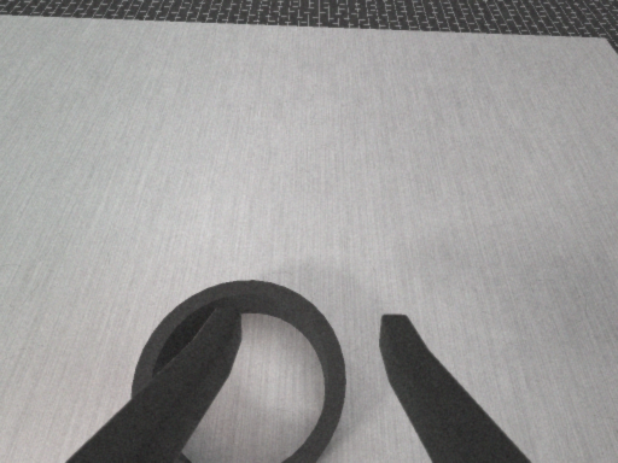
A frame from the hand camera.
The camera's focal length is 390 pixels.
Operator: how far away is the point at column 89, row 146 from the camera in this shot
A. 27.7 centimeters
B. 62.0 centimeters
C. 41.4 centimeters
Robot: A. 27.7 centimeters
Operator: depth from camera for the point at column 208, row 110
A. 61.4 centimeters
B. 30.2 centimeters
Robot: B. 30.2 centimeters
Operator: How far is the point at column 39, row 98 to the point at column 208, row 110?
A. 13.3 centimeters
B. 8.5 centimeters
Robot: A. 13.3 centimeters
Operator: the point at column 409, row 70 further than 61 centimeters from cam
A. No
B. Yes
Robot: A. No
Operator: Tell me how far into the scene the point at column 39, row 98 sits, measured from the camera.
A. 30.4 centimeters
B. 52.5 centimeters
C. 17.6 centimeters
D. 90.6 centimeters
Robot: A. 30.4 centimeters
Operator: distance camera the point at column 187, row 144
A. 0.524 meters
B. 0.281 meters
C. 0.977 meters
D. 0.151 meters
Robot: B. 0.281 meters
